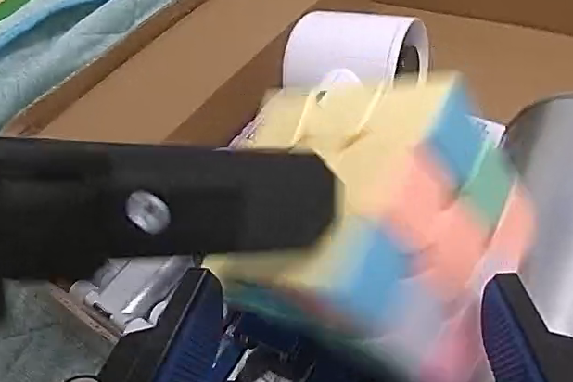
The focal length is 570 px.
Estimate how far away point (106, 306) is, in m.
0.198
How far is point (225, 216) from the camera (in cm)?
9.2
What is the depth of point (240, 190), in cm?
9.5
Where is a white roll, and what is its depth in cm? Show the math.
Pixel: (333, 46)
Edges: (286, 49), (427, 49)
Size in pixels = 427 - 286 = 141 px
True size ~ 7.2 cm
Distance = focal length * true size / size in pixels = 570 * 7.2 / 141 = 29.1 cm
